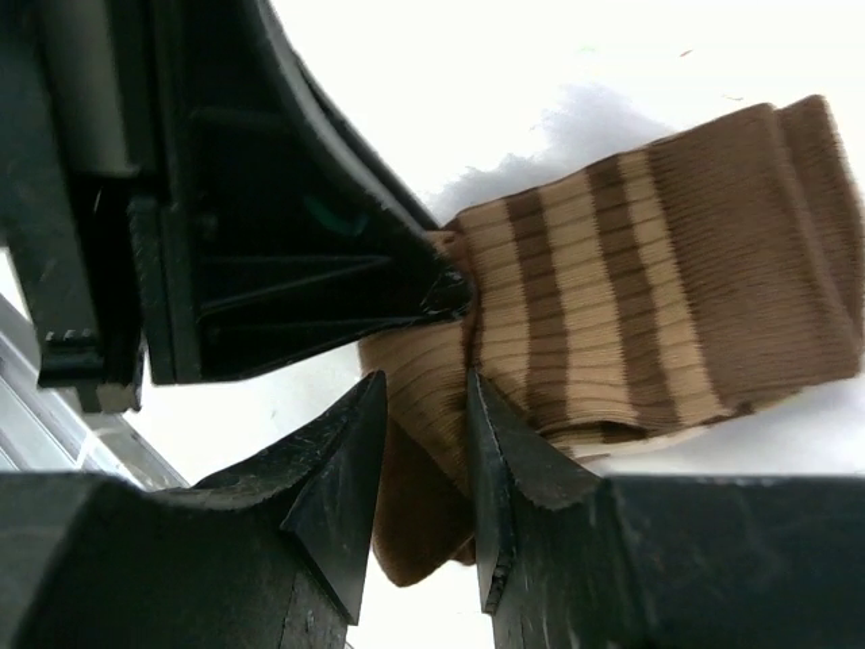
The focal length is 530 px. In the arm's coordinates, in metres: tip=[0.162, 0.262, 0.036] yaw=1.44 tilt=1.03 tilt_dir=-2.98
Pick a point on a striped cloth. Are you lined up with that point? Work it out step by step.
Striped cloth: at (668, 290)
Going straight down, the gripper lands at: (434, 387)
Offset right in the image ≈ 0.064 m
Offset up in the image ≈ 0.026 m
Image right, in the arm's axes = (cos(yaw), sin(yaw)) = (cos(1.44), sin(1.44)) = (0.130, 0.991)
Image up, in the arm's axes = (-sin(yaw), cos(yaw)) = (-0.991, 0.130)
Move = offset right · image right + offset up · image up = 0.064 · (0.130, 0.991) + 0.026 · (-0.991, 0.130) = (-0.017, 0.067) m
Goal = tip + move = (0.162, 0.262) + (-0.017, 0.067) = (0.145, 0.329) m
Distance to move = √((-0.017)² + 0.067²) = 0.069 m
Lined up (within 0.02 m)? 0.069 ≥ 0.02, so no
